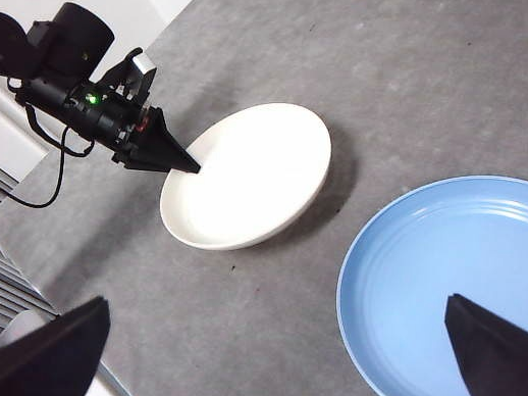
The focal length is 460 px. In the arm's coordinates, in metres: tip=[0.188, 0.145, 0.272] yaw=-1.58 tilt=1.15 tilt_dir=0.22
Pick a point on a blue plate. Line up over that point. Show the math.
Blue plate: at (506, 242)
Going straight down, the gripper lands: below the picture
Gap right in the picture ≈ 0.078 m
Gap up in the picture ≈ 0.154 m
Picture right, in the arm's axes = (cos(yaw), sin(yaw)) = (cos(-1.58), sin(-1.58)) = (-0.009, -1.000)
Picture up, in the arm's axes = (-sin(yaw), cos(yaw)) = (1.000, -0.009)
Move = gap right × picture right + gap up × picture up = 0.078 × (-0.009, -1.000) + 0.154 × (1.000, -0.009) = (0.153, -0.079) m
Target = tip + move = (0.188, 0.145) + (0.153, -0.079) = (0.341, 0.066) m
Length of the move = √(0.153² + (-0.079)²) = 0.172 m
Lined up before moving (within 0.02 m)? 0.172 ≥ 0.02, so no
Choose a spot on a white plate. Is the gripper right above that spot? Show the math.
White plate: at (263, 159)
Going straight down, the gripper lands: below the picture
Gap right in the picture ≈ -0.125 m
Gap up in the picture ≈ 0.313 m
Picture right, in the arm's axes = (cos(yaw), sin(yaw)) = (cos(-1.58), sin(-1.58)) = (-0.009, -1.000)
Picture up, in the arm's axes = (-sin(yaw), cos(yaw)) = (1.000, -0.009)
Move = gap right × picture right + gap up × picture up = -0.125 × (-0.009, -1.000) + 0.313 × (1.000, -0.009) = (0.314, 0.122) m
Target = tip + move = (0.188, 0.145) + (0.314, 0.122) = (0.502, 0.267) m
Length of the move = √(0.314² + 0.122²) = 0.337 m
Lined up (within 0.02 m)? 0.337 ≥ 0.02, so no
